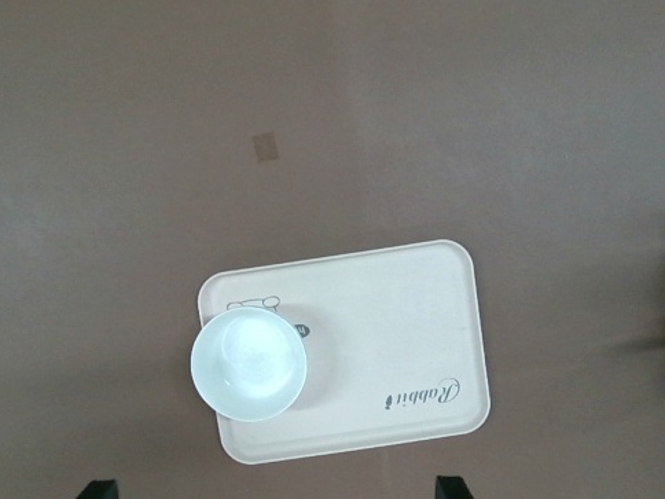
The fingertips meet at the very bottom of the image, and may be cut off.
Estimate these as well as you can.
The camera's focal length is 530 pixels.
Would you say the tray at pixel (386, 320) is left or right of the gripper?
right
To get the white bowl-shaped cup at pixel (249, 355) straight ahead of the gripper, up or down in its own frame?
down
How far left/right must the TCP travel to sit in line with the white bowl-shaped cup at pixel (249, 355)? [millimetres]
left by 61
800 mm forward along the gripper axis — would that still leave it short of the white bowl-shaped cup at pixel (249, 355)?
No.
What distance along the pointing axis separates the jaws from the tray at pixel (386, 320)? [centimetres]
43.2
